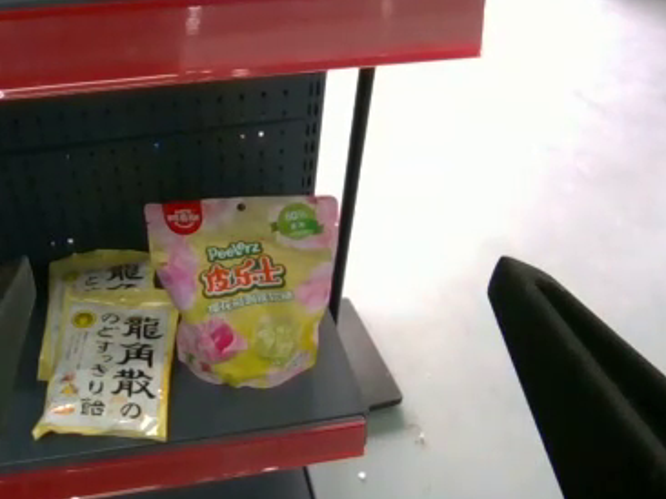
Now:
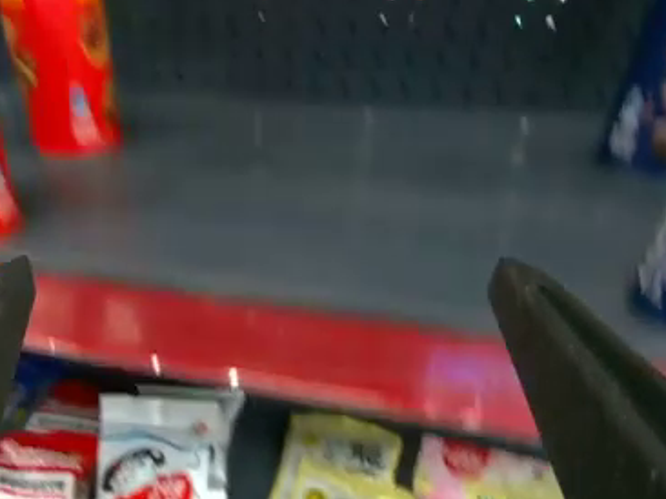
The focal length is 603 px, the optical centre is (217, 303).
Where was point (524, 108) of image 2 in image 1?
out of view
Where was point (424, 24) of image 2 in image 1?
out of view
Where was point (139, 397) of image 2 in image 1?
out of view
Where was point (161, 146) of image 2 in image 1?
out of view
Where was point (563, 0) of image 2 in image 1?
out of view
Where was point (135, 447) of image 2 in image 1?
out of view
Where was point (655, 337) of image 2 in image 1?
out of view
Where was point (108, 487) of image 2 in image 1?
out of view
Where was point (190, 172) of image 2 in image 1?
out of view
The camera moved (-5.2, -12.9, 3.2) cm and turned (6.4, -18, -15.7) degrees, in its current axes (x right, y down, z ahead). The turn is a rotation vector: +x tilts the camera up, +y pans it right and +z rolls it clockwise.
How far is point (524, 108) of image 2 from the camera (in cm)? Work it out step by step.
Match in image 1: out of view, so can't triangulate
Depth ≈ 48.4 cm
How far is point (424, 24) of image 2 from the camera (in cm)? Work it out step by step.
Match in image 1: out of view, so can't triangulate
Depth ≈ 47.2 cm
